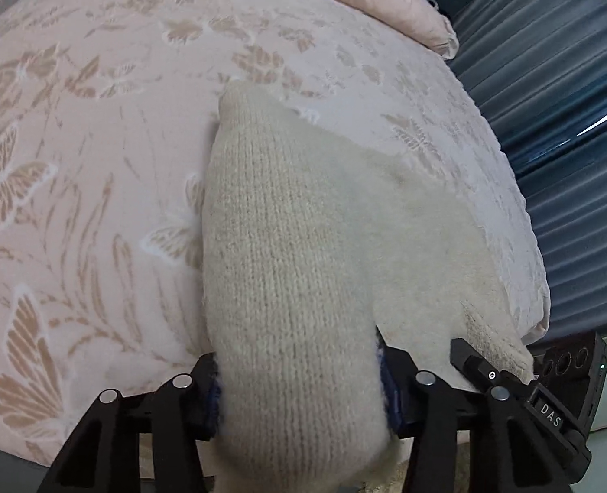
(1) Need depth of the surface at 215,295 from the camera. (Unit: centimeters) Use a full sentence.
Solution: The z-distance from the camera to the surface at 215,295 is 10.6 centimeters.
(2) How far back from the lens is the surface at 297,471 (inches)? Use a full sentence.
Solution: Along the camera's viewing axis, the surface at 297,471 is 2.7 inches out.
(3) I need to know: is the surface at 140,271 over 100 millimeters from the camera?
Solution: Yep.
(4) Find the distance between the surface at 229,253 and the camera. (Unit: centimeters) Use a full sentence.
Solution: From the lens, the surface at 229,253 is about 11.1 centimeters away.
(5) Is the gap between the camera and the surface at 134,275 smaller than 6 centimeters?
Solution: Nope.
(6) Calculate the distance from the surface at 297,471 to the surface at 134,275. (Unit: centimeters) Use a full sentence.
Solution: The straight-line distance between the surface at 297,471 and the surface at 134,275 is 14.2 centimeters.
